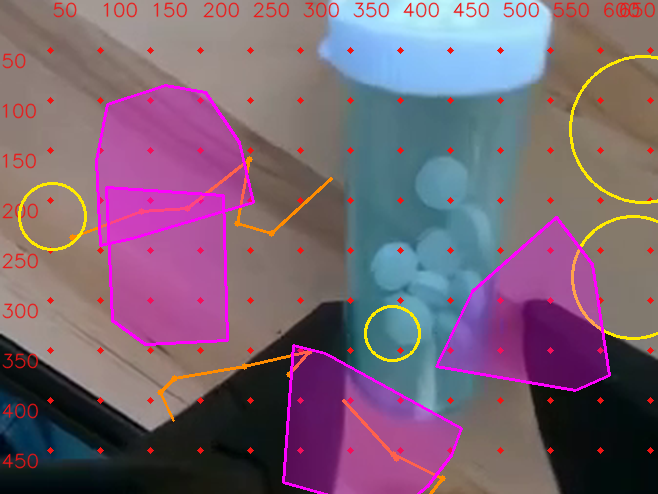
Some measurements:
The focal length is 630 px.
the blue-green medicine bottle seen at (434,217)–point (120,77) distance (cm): 6
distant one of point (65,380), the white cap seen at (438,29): point (65,380)
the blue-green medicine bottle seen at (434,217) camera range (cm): 9
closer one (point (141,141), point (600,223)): point (600,223)
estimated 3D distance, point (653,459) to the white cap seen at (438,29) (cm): 5
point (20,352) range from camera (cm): 17
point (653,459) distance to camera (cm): 6
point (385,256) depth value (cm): 9
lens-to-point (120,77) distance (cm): 11
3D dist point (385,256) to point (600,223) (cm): 3
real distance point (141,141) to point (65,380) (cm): 8
